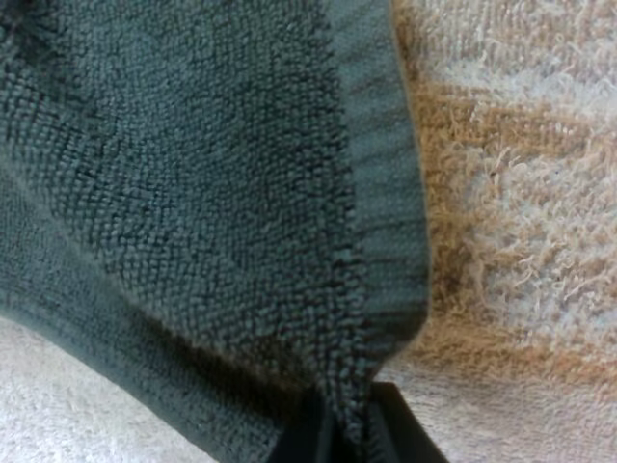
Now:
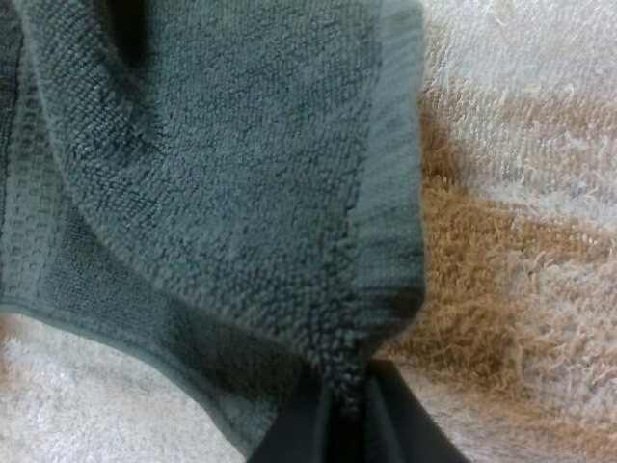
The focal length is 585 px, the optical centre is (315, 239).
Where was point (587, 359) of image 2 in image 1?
[558, 272]
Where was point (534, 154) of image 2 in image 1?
[498, 24]
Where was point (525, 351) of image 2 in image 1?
[487, 267]
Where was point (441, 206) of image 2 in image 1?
hidden
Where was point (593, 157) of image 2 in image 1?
[569, 26]
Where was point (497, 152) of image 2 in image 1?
[453, 23]
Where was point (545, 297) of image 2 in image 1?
[509, 202]
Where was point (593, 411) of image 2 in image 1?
[565, 331]
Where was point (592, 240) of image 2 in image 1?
[567, 130]
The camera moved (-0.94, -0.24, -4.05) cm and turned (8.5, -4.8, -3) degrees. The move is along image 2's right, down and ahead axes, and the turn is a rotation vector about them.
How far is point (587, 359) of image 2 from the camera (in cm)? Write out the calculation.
Same point in image 1: (558, 272)
Lens distortion: small
With the camera's turn undone = (558, 272) rotated by (-8.5, 4.8, 3) degrees = (619, 379)
Parallax in x = 619 - 587 = 32 px
Pixels from centre = 619 - 315 = 304 px
Depth = (focal length * move right - pixels from centre * move ahead) / parallax = (585 * (-0.94) - 304 * (-4.05)) / 32 = (-549.9 - (-1231.2)) / 32 = 681.3 / 32 = 21.3 cm
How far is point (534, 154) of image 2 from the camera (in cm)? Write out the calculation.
Same point in image 1: (498, 24)
Lens distortion: small
With the camera's turn undone = (498, 24) rotated by (-8.5, 4.8, 3) degrees = (553, 124)
Parallax in y = 124 - 154 = -30 px
Pixels from centre = 124 - 239 = -115 px
Depth = (focal length * move down - pixels from centre * move ahead) / parallax = (585 * (-0.24) - (-115) * (-4.05)) / (-30) = (-140.4 - 465.75) / (-30) = -606.15 / (-30) = 20.2 cm
